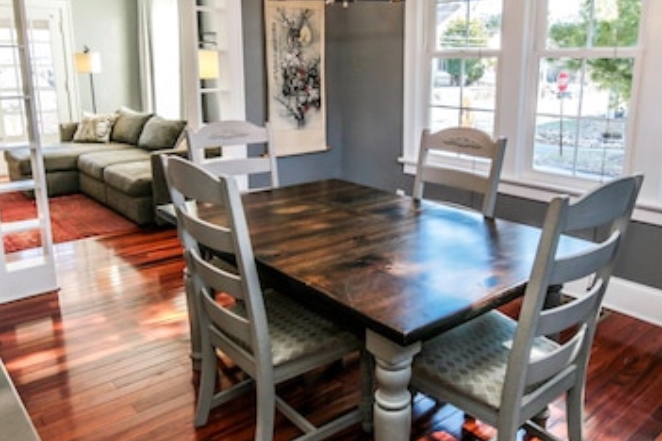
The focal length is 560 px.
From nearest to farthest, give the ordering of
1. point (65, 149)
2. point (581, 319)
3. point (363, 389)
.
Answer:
point (581, 319)
point (363, 389)
point (65, 149)

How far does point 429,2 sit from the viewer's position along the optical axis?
378cm

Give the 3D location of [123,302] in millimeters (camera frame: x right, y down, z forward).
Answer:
(-1189, 462, 3273)

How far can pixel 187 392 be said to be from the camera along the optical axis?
2397mm

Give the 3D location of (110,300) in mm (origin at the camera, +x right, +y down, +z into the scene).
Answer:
(-1274, 454, 3299)

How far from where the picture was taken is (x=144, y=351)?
2.74 metres

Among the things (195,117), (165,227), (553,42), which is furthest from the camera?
(165,227)

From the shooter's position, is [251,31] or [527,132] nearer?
[527,132]

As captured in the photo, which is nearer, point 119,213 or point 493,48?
point 493,48

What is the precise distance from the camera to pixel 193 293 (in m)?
2.41

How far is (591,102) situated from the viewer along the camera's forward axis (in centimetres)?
305

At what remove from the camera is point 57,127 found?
23.2 feet

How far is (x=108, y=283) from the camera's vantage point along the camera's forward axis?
140 inches

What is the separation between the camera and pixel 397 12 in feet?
13.1

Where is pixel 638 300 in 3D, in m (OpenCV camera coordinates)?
(1.66, 0.42, 2.97)

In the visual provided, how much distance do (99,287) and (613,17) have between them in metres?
3.35

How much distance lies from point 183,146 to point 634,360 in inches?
164

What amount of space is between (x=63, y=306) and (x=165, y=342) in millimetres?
827

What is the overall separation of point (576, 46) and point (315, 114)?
2080 mm

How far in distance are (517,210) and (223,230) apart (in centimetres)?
237

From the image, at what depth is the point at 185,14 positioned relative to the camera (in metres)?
3.83

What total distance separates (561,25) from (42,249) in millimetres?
3383

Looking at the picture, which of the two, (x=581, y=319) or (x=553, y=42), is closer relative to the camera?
(x=581, y=319)
